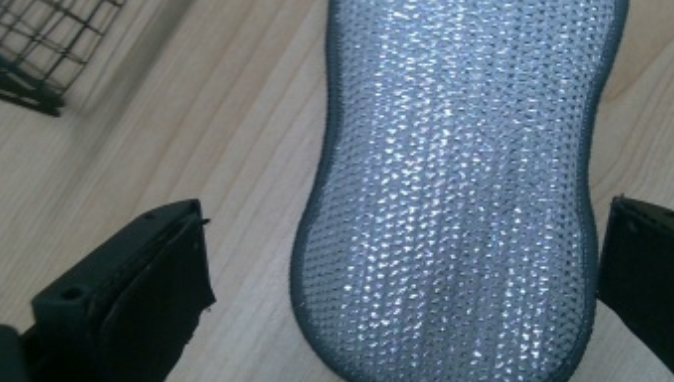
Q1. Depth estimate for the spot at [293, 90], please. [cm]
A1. roughly 17.0 centimeters

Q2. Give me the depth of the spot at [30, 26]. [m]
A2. roughly 0.190 meters

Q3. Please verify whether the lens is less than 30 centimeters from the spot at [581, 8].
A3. yes

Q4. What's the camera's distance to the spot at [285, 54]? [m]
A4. roughly 0.171 meters

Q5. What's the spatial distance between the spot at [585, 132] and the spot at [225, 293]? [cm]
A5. roughly 14.2 centimeters

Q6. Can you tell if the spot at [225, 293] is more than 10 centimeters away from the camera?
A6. yes

